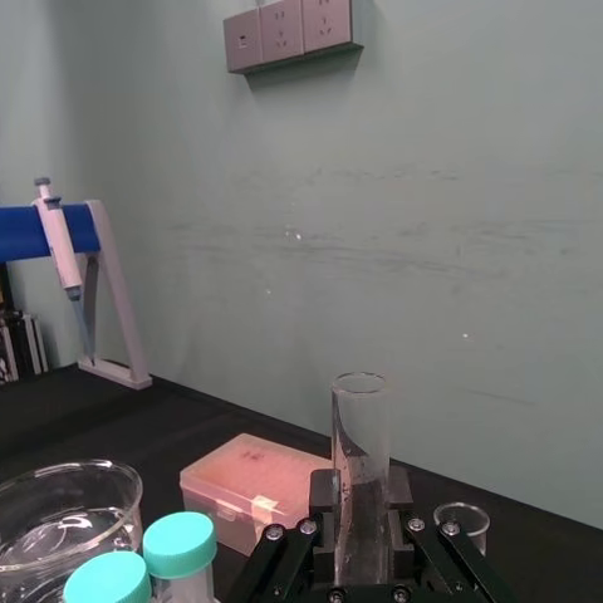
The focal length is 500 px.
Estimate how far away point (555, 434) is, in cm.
70.7
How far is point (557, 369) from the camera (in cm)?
68.6
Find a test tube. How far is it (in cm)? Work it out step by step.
Pixel: (362, 446)
Endpoints: (338, 479), (387, 479)
Size in the image = 387 - 338 = 49 px
Actual size ≈ 1.5 cm
Distance from the camera = focal length · actual size / size in the image = 500 · 1.5 / 49 = 15.3 cm
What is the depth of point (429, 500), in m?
0.462
